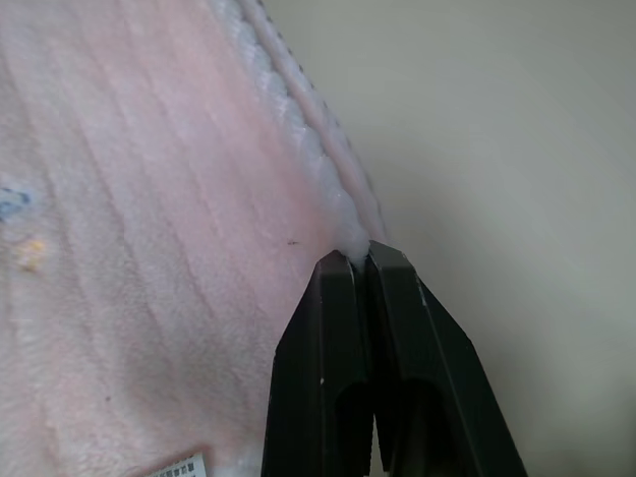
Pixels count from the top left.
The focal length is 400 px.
[request] Nearer to camera: point (232, 190), or point (57, 15)? Answer in a sentence.
[reply] Of the two, point (232, 190) and point (57, 15), the one nearest the camera is point (232, 190).
[request] Nearer to camera: point (335, 259), or point (112, 152)? Answer in a sentence.
[reply] Of the two, point (335, 259) and point (112, 152), the one nearest the camera is point (335, 259).
[request] Nearer to camera: point (51, 374), or point (203, 108)? Answer in a sentence.
[reply] Of the two, point (51, 374) and point (203, 108), the one nearest the camera is point (51, 374).
[request] From the camera, how far is point (132, 38)? [centimetres] Answer in a sentence.
[reply] In this image, the depth of point (132, 38) is roughly 13.8 centimetres.
[request] What distance is there between point (132, 38) and point (232, 190)? [centimetres] Answer in a sentence.
[reply] The estimated distance from point (232, 190) to point (132, 38) is 7.2 centimetres.
[request] Next, the distance between point (112, 152) and point (335, 259). [centimetres] Answer in a sentence.
[reply] A straight line from point (112, 152) to point (335, 259) would be 8.2 centimetres long.
